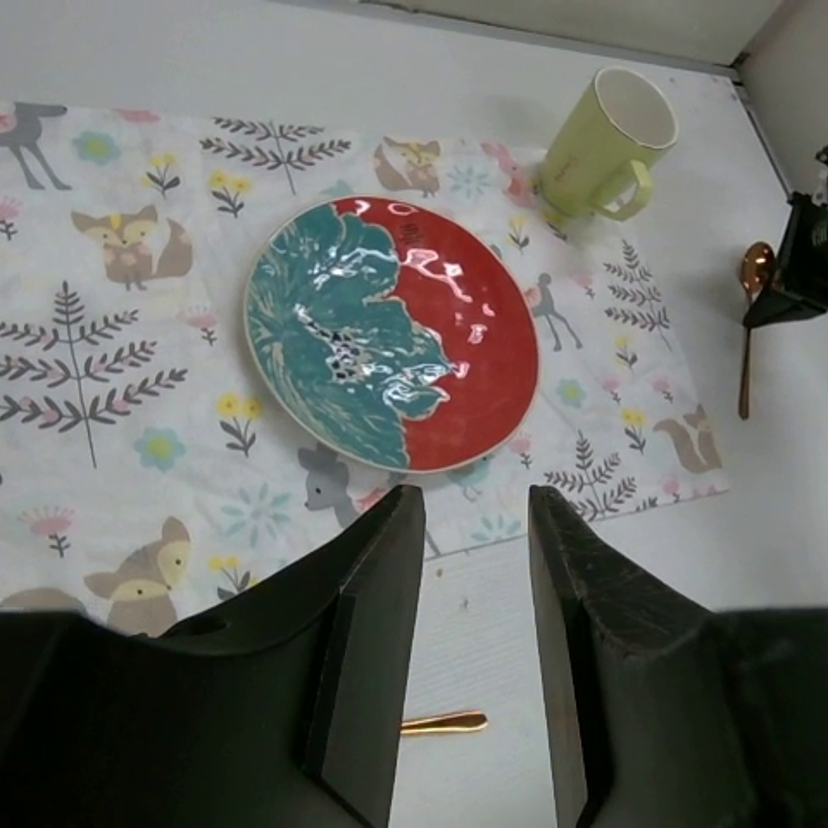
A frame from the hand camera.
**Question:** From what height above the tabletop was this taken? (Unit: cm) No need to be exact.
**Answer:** 42

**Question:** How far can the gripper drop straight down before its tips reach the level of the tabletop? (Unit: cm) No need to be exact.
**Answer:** 29

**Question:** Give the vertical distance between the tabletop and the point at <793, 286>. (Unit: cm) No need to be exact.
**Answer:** 9

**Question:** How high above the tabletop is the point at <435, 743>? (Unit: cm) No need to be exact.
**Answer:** 0

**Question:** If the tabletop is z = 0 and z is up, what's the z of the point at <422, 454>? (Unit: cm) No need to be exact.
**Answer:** 2

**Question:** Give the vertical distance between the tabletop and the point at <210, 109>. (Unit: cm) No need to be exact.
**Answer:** 0

